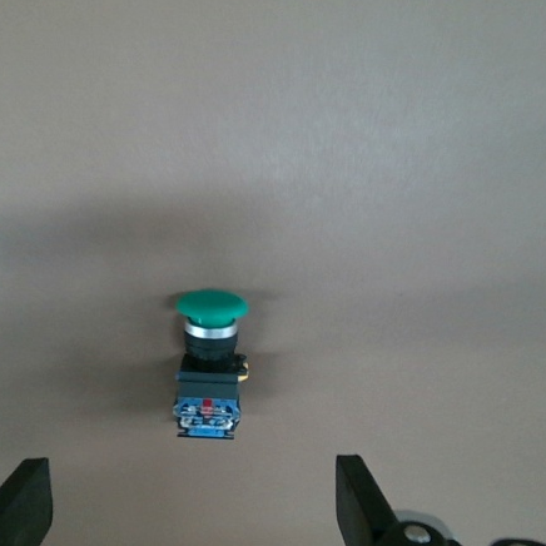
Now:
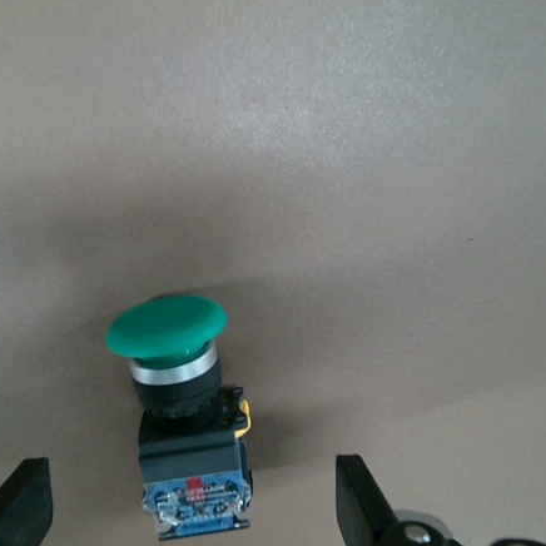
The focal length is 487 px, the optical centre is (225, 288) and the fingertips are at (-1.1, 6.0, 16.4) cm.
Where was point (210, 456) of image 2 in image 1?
[221, 388]
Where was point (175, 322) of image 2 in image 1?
[218, 303]
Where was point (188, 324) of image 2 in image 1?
[225, 306]
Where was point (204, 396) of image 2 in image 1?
[225, 351]
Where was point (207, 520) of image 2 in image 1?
[209, 429]
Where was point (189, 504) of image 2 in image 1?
[201, 415]
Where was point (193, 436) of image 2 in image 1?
[213, 373]
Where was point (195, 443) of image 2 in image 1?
[214, 378]
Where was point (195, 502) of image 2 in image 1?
[205, 415]
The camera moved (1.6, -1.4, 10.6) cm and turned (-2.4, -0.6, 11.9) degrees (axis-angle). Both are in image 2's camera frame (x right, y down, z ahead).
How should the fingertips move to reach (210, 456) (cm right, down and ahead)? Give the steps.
Match in image 1: (221, 388)
Lens distortion: small
Without the rotation = (221, 388) rotated by (2.4, 0.6, -11.9) degrees = (245, 365)
Disparity in y = 365 - 456 = -91 px
Pixels from centre = 365 - 288 = 77 px
Depth = (focal length · move down - pixels from centre · move ahead) / disparity = (487 · (-1.4) - 77 · 10.6) / (-91) = (-681.8 - 816.2) / (-91) = -1498 / (-91) = 16.5 cm
Right of the camera = (x - centre x) · depth / focal length = (210 - 225) · 16.5 / 487 = -0.5 cm
Down from the camera = (y - centre y) · depth / focal length = (456 - 288) · 16.5 / 487 = 5.7 cm
Offset = (right, down, depth) - fingertips = (-0.5, 5.7, 16.5) - (-1.1, 6.0, 16.4) = (0.6, -0.3, 0.1) cm
Between the fingers? yes
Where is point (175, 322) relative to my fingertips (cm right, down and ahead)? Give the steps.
Match in image 1: (218, 303)
Lens distortion: small
Without the rotation = (218, 303) rotated by (2.4, 0.6, -11.9) degrees = (224, 283)
Disparity in x = 224 - 175 = 49 px
Pixels from centre = 224 - 225 = -1 px
Depth = (focal length · move right - pixels from centre · move ahead) / disparity = (487 · 1.6 - (-1) · 10.6) / 49 = (779.2 - (-10.6)) / 49 = 789.8 / 49 = 16.1 cm
Right of the camera = (x - centre x) · depth / focal length = (175 - 225) · 16.1 / 487 = -1.7 cm
Down from the camera = (y - centre y) · depth / focal length = (322 - 288) · 16.1 / 487 = 1.1 cm
Offset = (right, down, depth) - fingertips = (-1.7, 1.1, 16.1) - (-1.1, 6.0, 16.4) = (-0.6, -4.9, -0.3) cm
Between the fingers? no
